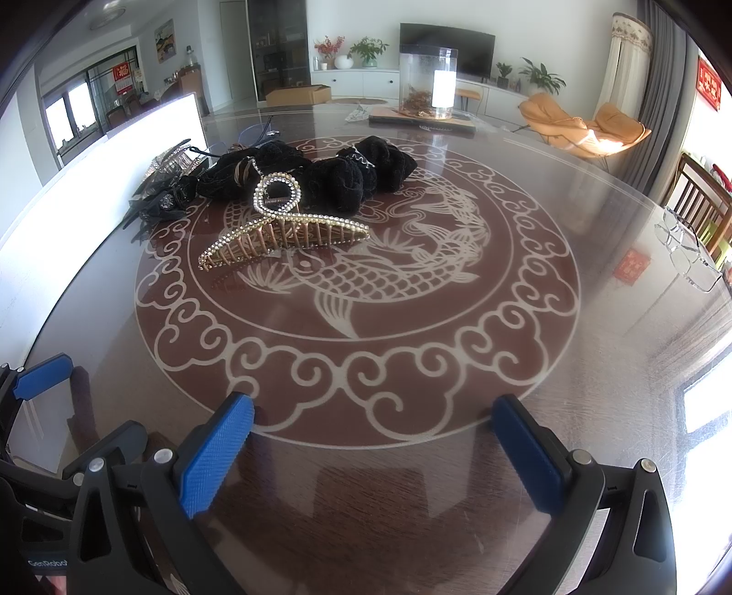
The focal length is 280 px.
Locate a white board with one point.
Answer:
[92,183]

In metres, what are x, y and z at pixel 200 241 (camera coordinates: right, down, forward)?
(-0.130, -0.056, 0.181)

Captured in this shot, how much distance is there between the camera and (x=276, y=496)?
91mm

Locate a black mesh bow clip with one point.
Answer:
(158, 202)

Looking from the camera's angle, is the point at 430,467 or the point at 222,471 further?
the point at 430,467

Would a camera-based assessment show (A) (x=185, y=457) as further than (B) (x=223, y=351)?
No

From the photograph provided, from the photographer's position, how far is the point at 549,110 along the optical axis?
1.228 meters

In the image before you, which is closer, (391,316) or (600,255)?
(391,316)

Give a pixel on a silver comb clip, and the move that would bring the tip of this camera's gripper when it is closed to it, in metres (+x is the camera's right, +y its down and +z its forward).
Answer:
(169, 159), offset (-0.203, -0.193, 0.067)

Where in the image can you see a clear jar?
[427,83]

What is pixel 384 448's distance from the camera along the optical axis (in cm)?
10.4

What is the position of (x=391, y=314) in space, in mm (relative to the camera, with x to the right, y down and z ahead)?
(10, 0, 142)

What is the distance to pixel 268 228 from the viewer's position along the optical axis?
0.152 meters

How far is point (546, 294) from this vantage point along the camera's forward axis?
151 millimetres

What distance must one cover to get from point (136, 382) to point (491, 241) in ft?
0.795

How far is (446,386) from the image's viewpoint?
0.119 meters

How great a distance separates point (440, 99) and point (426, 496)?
0.436m

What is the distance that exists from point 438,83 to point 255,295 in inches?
14.52

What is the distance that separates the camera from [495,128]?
0.350 metres

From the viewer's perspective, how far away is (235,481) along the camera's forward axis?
0.093 meters

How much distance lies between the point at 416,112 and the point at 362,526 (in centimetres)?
44.9
